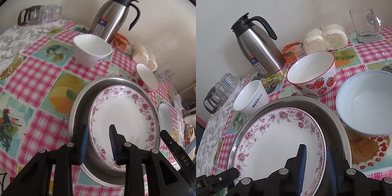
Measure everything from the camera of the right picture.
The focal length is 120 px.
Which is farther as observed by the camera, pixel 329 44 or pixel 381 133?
pixel 329 44

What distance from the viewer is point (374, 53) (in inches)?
10.83

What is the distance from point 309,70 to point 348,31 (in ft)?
1.088

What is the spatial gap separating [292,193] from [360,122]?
143mm

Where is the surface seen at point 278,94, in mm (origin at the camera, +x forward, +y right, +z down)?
(369, -46, -11)

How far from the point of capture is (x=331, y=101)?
0.247 meters

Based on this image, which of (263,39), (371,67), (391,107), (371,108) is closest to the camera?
(391,107)

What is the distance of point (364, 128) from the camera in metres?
0.148

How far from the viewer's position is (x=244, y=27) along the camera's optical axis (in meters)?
0.381

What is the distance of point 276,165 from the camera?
0.181 m

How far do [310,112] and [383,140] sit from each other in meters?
0.122

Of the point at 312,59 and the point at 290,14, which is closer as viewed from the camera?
the point at 312,59

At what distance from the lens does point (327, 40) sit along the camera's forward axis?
0.356 metres

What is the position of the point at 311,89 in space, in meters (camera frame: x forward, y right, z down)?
(0.245, 0.035, -0.017)

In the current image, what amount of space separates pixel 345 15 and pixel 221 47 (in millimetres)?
663

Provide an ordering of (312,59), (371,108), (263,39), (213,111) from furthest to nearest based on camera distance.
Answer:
1. (213,111)
2. (263,39)
3. (312,59)
4. (371,108)

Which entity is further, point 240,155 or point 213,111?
point 213,111

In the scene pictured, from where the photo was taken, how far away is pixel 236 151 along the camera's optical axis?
8.13 inches

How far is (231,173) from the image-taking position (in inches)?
6.01

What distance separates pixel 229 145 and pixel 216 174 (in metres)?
0.120

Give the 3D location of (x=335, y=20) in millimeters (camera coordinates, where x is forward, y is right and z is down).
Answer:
(439, 161, -340)

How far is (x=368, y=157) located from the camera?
13.9cm

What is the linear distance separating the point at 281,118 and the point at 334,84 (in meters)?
0.134
